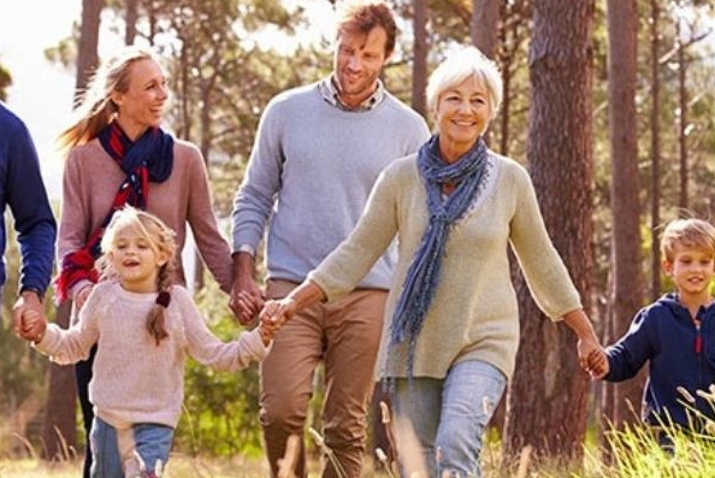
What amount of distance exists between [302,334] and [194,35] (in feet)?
89.7

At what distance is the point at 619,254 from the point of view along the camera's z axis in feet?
54.4

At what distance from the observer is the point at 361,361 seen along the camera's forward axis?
6.62m

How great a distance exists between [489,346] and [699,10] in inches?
1118

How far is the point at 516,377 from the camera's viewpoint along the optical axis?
36.1 ft

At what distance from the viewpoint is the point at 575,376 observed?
10939mm

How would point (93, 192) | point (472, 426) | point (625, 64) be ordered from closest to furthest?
point (472, 426)
point (93, 192)
point (625, 64)

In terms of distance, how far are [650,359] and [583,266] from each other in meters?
3.94

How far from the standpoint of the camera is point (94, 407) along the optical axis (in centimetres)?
602

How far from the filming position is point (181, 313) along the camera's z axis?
6027mm

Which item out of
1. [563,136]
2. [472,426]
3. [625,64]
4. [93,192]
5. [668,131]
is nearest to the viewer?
[472,426]

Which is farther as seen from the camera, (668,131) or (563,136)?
(668,131)

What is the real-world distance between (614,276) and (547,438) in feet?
19.6

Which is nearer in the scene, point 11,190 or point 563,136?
point 11,190

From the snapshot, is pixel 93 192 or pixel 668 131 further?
pixel 668 131

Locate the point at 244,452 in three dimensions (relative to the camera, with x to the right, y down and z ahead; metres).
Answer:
(-1.90, 3.60, 27.02)

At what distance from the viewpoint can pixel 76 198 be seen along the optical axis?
21.3 ft

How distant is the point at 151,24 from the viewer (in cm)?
3197

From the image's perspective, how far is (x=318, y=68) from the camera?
104 ft

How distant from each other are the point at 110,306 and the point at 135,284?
0.41 ft

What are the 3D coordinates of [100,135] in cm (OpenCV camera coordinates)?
(-105, -42, 654)

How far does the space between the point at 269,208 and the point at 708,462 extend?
243 centimetres

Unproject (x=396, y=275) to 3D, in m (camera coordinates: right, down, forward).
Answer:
(0.14, 0.13, 5.84)
